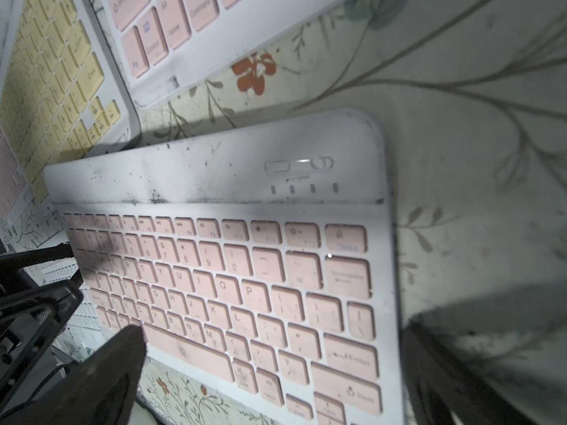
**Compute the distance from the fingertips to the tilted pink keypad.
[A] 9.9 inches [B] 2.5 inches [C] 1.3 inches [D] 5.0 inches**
C

